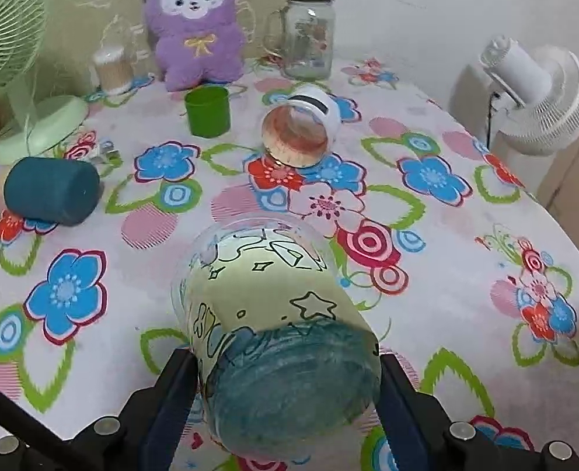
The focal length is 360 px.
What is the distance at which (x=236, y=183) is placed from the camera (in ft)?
1.133

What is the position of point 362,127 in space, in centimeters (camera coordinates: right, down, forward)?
(9.0, -13.3, 42.2)

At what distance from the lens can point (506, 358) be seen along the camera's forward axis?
22.2cm

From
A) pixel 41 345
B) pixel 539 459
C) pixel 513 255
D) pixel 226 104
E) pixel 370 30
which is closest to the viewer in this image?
pixel 539 459

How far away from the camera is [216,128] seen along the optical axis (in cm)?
39.7

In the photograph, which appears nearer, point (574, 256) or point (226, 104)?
point (574, 256)

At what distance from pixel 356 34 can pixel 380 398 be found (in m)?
0.697

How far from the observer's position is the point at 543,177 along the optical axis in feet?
3.763

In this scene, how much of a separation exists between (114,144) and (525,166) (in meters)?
1.263

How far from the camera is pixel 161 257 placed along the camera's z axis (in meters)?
0.283

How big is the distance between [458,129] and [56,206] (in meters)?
0.486

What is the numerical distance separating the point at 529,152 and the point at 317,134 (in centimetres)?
61.3

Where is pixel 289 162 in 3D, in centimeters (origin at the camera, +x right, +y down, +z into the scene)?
(0.0, -7.5, 36.4)

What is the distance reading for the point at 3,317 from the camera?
0.237 meters

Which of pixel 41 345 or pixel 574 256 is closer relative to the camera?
pixel 41 345

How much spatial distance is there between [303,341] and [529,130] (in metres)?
0.784

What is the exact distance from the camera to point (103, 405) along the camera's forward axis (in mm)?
198

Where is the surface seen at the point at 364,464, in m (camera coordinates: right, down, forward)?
(0.046, 0.135, 0.179)

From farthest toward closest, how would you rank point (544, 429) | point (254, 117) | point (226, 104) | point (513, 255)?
point (254, 117) > point (226, 104) > point (513, 255) > point (544, 429)

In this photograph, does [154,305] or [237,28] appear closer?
[154,305]

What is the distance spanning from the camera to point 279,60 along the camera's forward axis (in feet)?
1.901

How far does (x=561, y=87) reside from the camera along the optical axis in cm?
54.9

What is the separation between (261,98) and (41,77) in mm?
396
